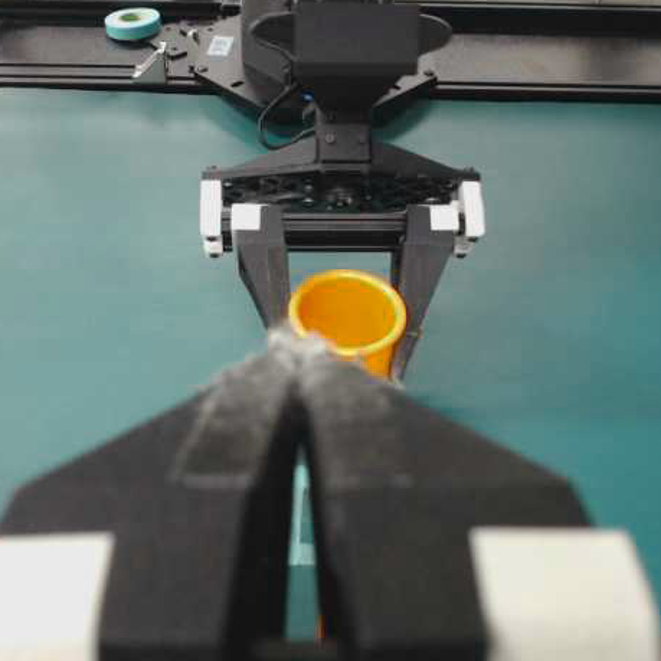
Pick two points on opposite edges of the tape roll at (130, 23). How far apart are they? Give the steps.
Actual span: about 3.7 cm
Opposite edges: (104, 25), (162, 25)
Apparent span = 162 - 104 = 58 px
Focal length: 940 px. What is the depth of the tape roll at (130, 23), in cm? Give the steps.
Depth = focal length * actual span / apparent span = 940 * 3.7 / 58 = 60.0 cm
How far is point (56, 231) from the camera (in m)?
0.455
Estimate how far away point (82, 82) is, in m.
0.565
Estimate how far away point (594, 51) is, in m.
0.594
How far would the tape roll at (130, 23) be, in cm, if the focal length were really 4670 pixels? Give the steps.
Depth = focal length * actual span / apparent span = 4670 * 3.7 / 58 = 297.9 cm
